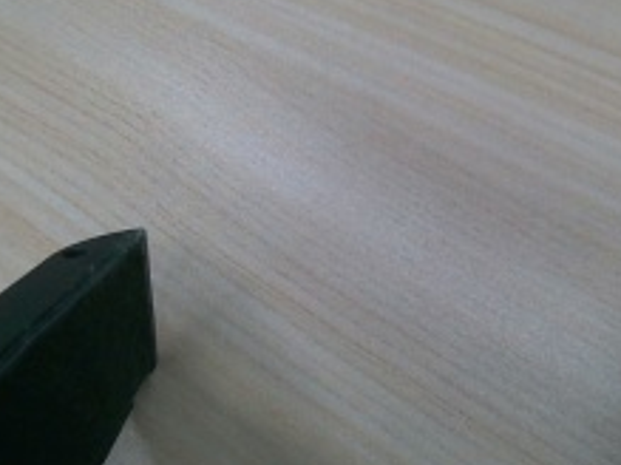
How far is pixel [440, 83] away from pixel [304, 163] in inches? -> 1.3 inches.
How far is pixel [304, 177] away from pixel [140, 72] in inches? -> 1.7 inches.
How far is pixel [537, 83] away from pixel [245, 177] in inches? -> 2.4 inches.
